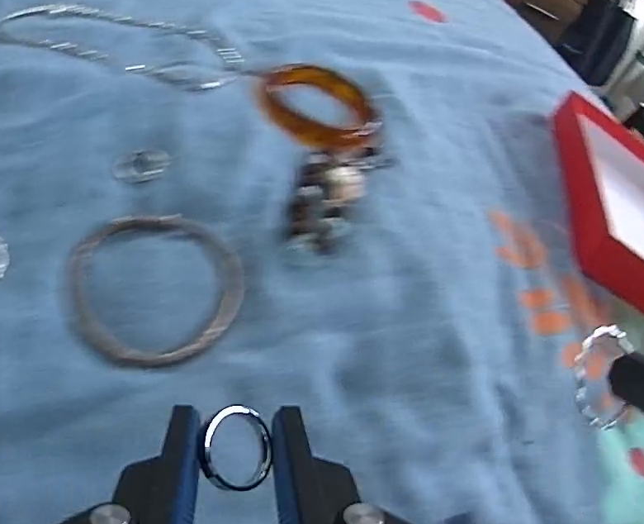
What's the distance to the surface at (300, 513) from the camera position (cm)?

7.6 centimeters

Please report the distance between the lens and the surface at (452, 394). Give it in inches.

8.7 inches

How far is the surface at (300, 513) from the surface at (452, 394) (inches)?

6.3 inches

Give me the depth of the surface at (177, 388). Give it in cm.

18.1 centimeters

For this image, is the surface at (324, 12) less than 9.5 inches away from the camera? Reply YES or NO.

NO

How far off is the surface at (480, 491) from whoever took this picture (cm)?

20.2 centimeters

